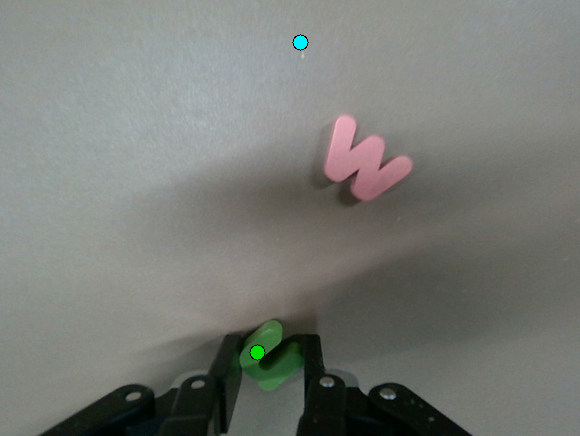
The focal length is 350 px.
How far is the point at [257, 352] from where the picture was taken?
about 0.151 metres

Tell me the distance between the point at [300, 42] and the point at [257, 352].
about 0.128 metres

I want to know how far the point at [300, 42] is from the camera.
about 0.134 metres

